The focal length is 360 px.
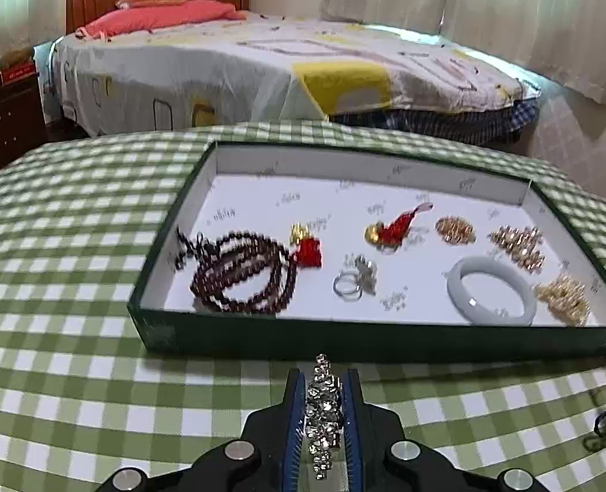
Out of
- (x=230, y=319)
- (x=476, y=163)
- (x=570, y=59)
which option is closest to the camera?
(x=230, y=319)

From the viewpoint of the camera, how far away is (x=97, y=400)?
0.15m

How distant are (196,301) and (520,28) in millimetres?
1733

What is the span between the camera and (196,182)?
0.919ft

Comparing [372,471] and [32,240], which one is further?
[32,240]

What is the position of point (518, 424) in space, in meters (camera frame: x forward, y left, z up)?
(0.156, -0.118, -0.095)

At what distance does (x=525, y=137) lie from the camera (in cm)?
147.7

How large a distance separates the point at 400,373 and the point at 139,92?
922 millimetres

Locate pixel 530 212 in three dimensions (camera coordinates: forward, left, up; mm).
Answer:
(335, -241, 43)

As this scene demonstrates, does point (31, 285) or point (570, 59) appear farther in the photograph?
point (570, 59)

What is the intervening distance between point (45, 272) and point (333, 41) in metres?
0.93

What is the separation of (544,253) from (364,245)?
179 mm

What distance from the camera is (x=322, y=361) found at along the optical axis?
0.14 m

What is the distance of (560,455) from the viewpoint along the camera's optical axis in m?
0.14

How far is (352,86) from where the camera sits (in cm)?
55.8

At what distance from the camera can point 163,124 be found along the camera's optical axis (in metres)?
0.78

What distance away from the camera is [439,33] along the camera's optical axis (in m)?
1.56

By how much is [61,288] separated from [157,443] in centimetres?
13.9

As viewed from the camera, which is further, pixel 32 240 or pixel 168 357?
pixel 32 240

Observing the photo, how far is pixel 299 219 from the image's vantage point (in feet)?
0.94

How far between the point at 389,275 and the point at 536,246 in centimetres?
17.0

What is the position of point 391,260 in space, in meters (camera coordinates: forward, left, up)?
(0.256, -0.063, -0.010)

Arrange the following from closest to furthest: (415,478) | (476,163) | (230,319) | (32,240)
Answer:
1. (415,478)
2. (230,319)
3. (32,240)
4. (476,163)
